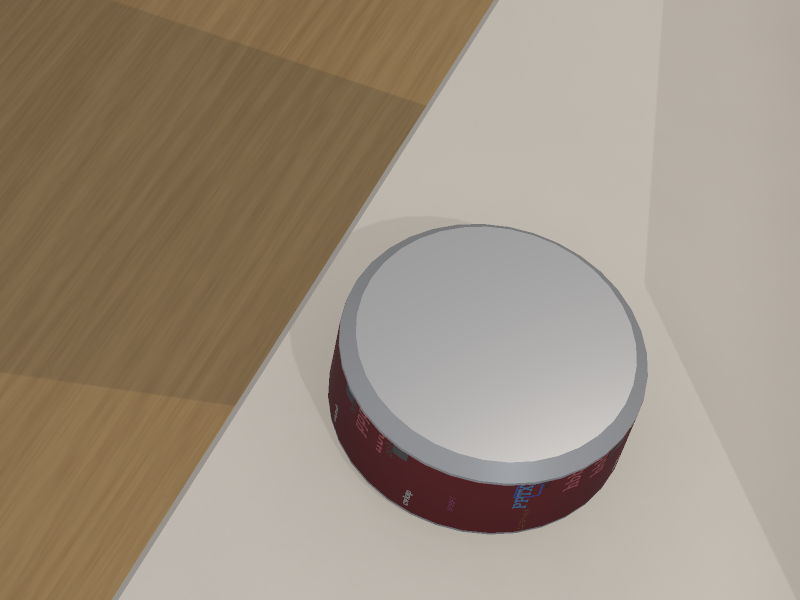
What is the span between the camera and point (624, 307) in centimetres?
58.2

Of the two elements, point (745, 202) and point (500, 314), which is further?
point (745, 202)

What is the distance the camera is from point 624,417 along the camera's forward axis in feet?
1.843

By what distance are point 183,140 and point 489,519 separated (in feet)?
3.838

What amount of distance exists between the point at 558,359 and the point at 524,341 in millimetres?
10

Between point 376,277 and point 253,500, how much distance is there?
0.069m

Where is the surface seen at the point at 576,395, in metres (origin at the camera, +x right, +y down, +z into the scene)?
(0.047, 0.025, 0.562)

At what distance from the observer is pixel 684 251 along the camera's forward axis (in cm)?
64.1

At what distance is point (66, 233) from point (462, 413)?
1114 mm

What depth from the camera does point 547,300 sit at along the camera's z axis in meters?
0.579

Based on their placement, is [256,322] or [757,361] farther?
[256,322]

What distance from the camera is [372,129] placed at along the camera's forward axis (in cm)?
173.4

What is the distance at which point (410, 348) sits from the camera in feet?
1.848

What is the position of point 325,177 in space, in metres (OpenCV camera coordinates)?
(-0.060, -0.099, 1.698)

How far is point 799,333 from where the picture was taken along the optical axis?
629mm

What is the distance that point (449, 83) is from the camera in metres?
0.668

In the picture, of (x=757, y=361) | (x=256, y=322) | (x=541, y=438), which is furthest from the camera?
(x=256, y=322)

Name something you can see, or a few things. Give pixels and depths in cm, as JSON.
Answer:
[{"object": "can", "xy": [485, 378], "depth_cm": 56.1}]
